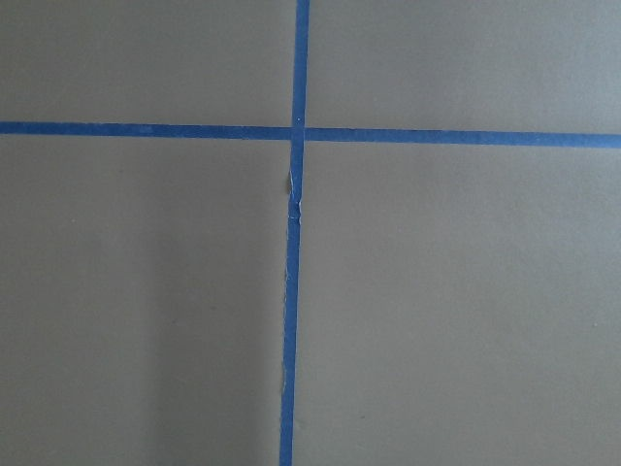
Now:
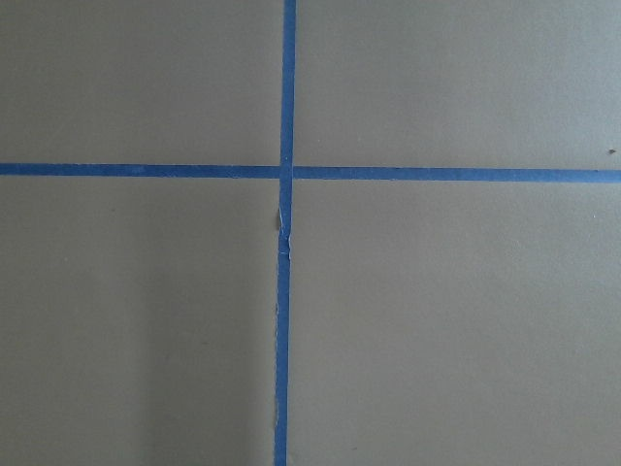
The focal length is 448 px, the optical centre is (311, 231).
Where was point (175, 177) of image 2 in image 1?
[183, 137]
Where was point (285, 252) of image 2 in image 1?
[295, 217]
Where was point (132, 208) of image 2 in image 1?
[140, 169]
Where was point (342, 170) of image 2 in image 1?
[355, 132]
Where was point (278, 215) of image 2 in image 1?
[289, 178]
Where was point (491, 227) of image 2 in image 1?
[511, 194]
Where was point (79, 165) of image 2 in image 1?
[85, 124]
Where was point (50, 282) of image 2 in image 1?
[58, 243]
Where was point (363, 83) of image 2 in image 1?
[380, 40]
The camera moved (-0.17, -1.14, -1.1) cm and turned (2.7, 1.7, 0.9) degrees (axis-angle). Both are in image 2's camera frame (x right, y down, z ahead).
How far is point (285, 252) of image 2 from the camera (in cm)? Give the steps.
Same point in image 1: (295, 217)
Lens distortion: small
With the camera's turn undone = (295, 217) rotated by (-2.7, -1.7, -0.9) degrees = (282, 238)
Disparity in y = 238 - 252 = -14 px
Pixels from centre = 238 - 231 = 7 px
Depth = (focal length * move down - pixels from centre * move ahead) / disparity = (448 * (-1.14) - 7 * (-1.1)) / (-14) = (-510.72 - (-7.7)) / (-14) = -503.02 / (-14) = 35.9 cm
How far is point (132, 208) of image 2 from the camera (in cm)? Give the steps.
Same point in image 1: (140, 169)
Lens distortion: small
With the camera's turn undone = (140, 169) rotated by (-2.7, -1.7, -0.9) degrees = (125, 193)
Disparity in y = 193 - 208 = -15 px
Pixels from centre = 193 - 231 = -38 px
Depth = (focal length * move down - pixels from centre * move ahead) / disparity = (448 * (-1.14) - (-38) * (-1.1)) / (-15) = (-510.72 - 41.8) / (-15) = -552.52 / (-15) = 36.8 cm
